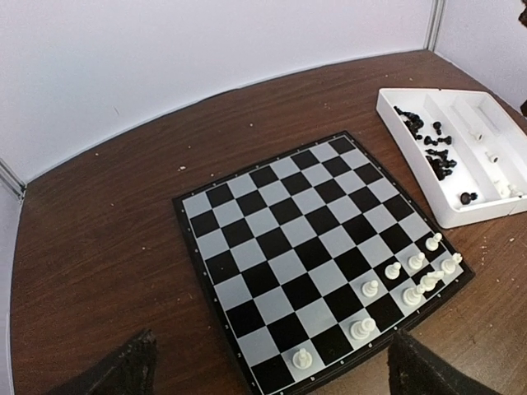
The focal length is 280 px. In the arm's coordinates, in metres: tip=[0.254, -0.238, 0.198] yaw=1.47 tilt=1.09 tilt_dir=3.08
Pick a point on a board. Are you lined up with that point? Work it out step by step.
Board: pixel (288, 234)
Where the gripper would land, going straight down: (285, 373)
Error right in the image ≈ 0.005 m
Error up in the image ≈ 0.151 m
Image right, in the arm's axes = (cos(yaw), sin(yaw)) = (cos(1.47), sin(1.47)) = (0.101, 0.995)
Image up, in the arm's axes = (-sin(yaw), cos(yaw)) = (-0.995, 0.101)
Move = error right * image right + error up * image up = 0.005 * (0.101, 0.995) + 0.151 * (-0.995, 0.101) = (-0.150, 0.020) m
Goal = tip + move = (0.254, -0.238) + (-0.150, 0.020) = (0.104, -0.218) m
Distance to move = sqrt((-0.150)^2 + 0.020^2) = 0.151 m
Lined up (within 0.02 m)? 0.151 >= 0.02, so no
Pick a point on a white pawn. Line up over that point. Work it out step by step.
White pawn: pixel (361, 329)
Where the gripper would land, going straight down: (285, 373)
Error right in the image ≈ 0.073 m
Error up in the image ≈ 0.039 m
Image right, in the arm's axes = (cos(yaw), sin(yaw)) = (cos(1.47), sin(1.47)) = (0.101, 0.995)
Image up, in the arm's axes = (-sin(yaw), cos(yaw)) = (-0.995, 0.101)
Move = error right * image right + error up * image up = 0.073 * (0.101, 0.995) + 0.039 * (-0.995, 0.101) = (-0.031, 0.077) m
Goal = tip + move = (0.254, -0.238) + (-0.031, 0.077) = (0.223, -0.161) m
Distance to move = sqrt((-0.031)^2 + 0.077^2) = 0.083 m
Lined up already (within 0.02 m)? 0.083 >= 0.02, so no
